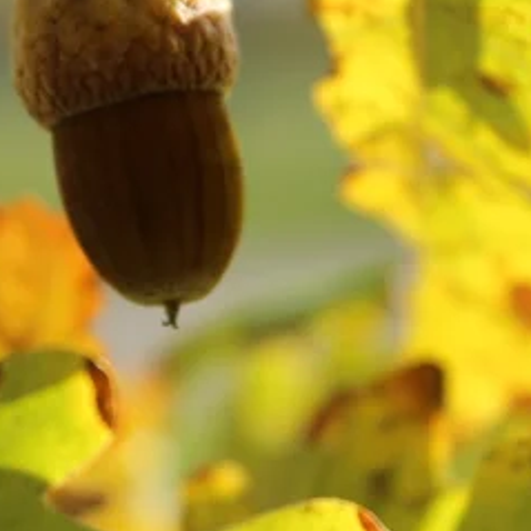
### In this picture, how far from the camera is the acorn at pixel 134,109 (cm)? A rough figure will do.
19 centimetres

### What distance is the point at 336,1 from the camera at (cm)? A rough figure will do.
20 centimetres

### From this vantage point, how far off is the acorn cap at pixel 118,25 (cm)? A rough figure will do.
19 centimetres

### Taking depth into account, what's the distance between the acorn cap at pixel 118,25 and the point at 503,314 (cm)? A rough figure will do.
6 centimetres

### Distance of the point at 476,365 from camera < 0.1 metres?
no

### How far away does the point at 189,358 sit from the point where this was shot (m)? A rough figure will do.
0.26 metres

